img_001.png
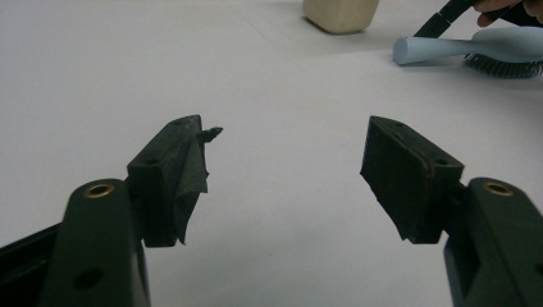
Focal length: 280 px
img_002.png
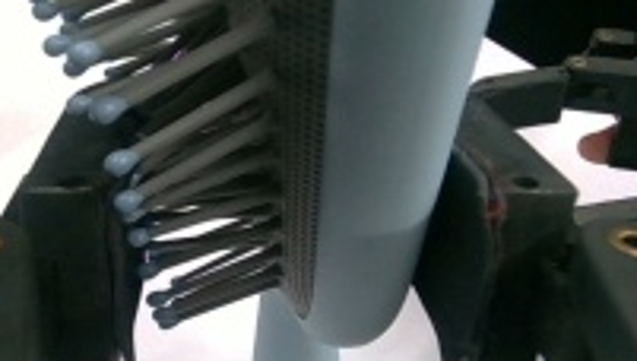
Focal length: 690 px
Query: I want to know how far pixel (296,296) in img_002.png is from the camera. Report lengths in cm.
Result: roughly 10.1 cm
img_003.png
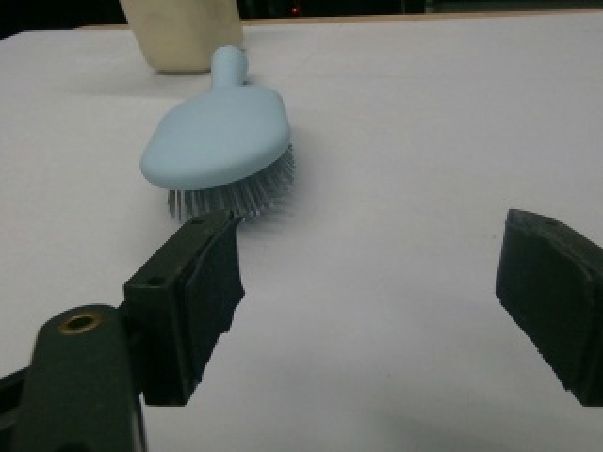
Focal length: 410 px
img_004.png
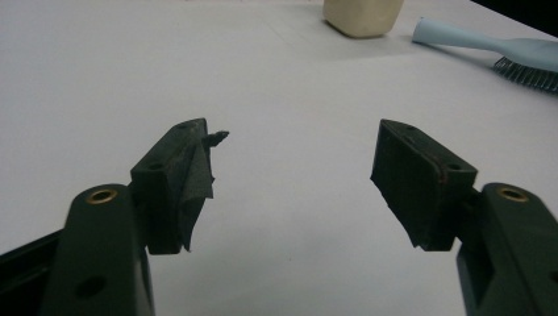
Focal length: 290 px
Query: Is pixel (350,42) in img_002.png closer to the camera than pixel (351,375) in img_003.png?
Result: yep
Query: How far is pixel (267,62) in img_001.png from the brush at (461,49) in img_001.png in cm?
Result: roughly 23.9 cm
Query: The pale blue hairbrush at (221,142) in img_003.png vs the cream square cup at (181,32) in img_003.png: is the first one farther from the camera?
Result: nope
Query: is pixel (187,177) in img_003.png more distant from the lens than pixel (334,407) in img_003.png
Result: yep
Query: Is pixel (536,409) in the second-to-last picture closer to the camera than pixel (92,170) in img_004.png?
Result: yep
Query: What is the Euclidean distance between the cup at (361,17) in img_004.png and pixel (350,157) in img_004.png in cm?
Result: roughly 22.6 cm
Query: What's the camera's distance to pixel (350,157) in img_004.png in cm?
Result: roughly 20.8 cm
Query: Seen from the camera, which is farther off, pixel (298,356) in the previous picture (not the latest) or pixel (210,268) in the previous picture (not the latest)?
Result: pixel (298,356) in the previous picture (not the latest)
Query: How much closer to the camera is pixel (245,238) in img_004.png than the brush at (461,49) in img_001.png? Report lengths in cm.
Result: 18.3 cm
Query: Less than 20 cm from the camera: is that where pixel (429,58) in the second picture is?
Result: yep
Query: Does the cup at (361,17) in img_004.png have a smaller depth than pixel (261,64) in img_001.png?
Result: nope
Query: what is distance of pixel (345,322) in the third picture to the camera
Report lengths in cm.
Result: roughly 15.5 cm
